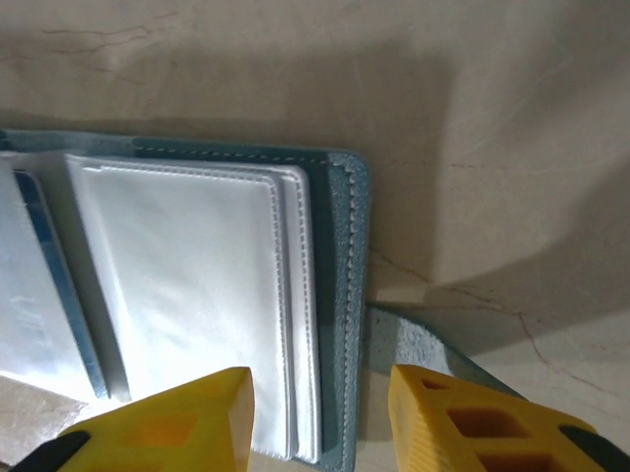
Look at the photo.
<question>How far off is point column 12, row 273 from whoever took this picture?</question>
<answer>roughly 12.6 cm</answer>
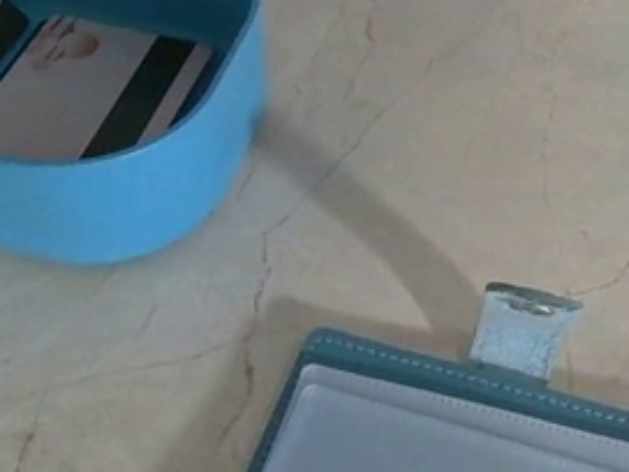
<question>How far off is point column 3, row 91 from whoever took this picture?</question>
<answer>roughly 28.8 cm</answer>
